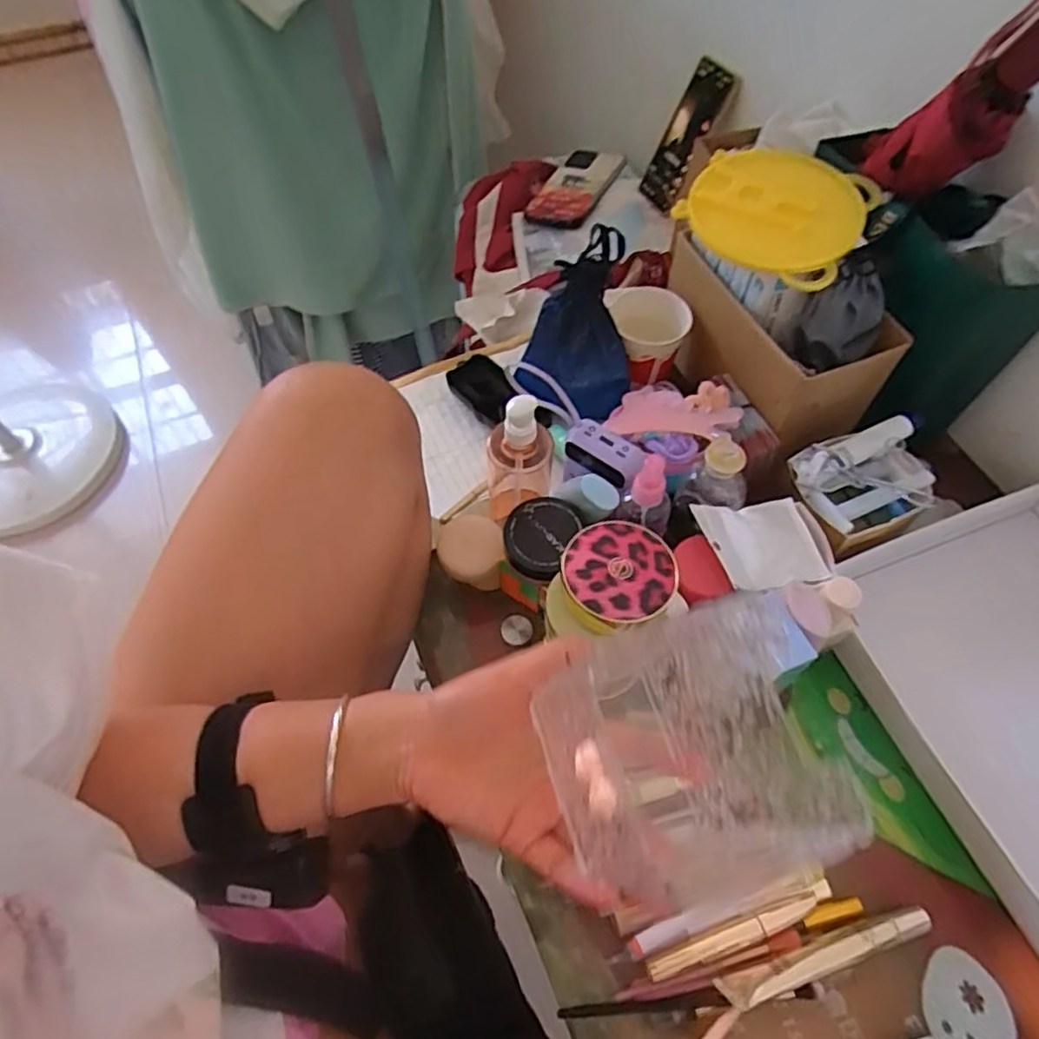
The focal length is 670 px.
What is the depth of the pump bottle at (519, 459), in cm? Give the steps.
Edges: (526, 394), (500, 522)
Real size ≈ 10.3 cm
Apparent size = √((526 - 500)² + (522 - 394)²) = 131 px
Distance = focal length × real size / apparent size = 670 × 10.3 / 131 = 52.7 cm
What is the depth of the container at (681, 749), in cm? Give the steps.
Edges: (541, 745), (815, 651)
Real size ≈ 13.3 cm
Apparent size = √((815 - 541)² + (745 - 651)²) = 290 px
Distance = focal length × real size / apparent size = 670 × 13.3 / 290 = 30.7 cm
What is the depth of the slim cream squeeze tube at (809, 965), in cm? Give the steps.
Edges: (725, 998), (928, 914)
Real size ≈ 13.6 cm
Apparent size = √((928 - 725)² + (998 - 914)²) = 220 px
Distance = focal length × real size / apparent size = 670 × 13.6 / 220 = 41.4 cm
